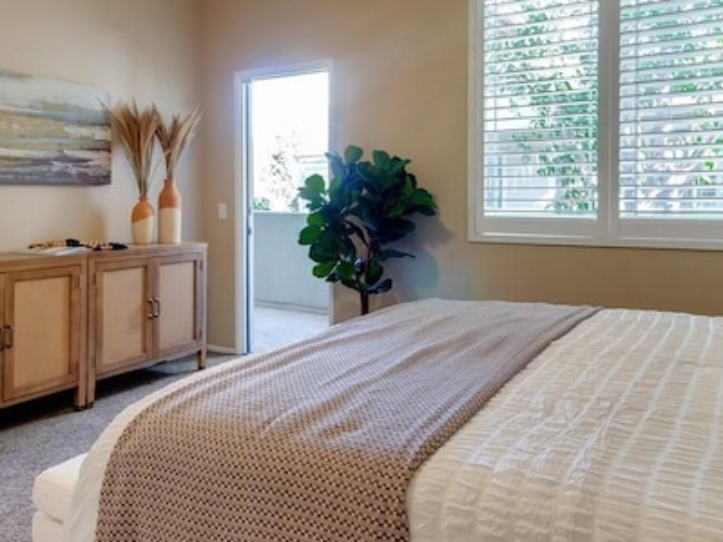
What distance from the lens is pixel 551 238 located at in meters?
3.24

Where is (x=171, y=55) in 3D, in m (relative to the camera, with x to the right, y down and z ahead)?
(-1.41, -1.60, 4.12)

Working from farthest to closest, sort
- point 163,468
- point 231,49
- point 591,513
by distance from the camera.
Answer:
point 231,49, point 163,468, point 591,513

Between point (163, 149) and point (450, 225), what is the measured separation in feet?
6.79

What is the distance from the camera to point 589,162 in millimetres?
3114

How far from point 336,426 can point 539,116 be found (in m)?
2.61

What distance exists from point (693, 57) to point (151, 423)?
2.94m

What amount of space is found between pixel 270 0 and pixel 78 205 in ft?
6.38

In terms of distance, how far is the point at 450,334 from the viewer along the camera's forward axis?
1881 millimetres

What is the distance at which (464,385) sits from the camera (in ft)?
4.49

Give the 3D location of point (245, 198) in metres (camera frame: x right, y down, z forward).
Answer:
(-0.88, -0.56, 4.33)

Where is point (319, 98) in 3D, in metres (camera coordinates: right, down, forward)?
(-0.43, -1.80, 5.85)

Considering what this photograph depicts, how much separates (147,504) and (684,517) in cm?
89

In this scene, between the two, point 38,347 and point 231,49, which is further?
point 231,49

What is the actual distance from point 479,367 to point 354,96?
105 inches

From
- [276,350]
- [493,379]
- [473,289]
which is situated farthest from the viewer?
[473,289]

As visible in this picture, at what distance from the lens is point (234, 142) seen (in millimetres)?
4290

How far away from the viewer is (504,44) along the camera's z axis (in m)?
3.26

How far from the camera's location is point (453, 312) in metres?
2.25

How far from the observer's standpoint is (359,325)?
205cm

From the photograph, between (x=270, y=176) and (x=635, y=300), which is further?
(x=270, y=176)

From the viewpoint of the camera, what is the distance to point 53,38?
3.34 metres
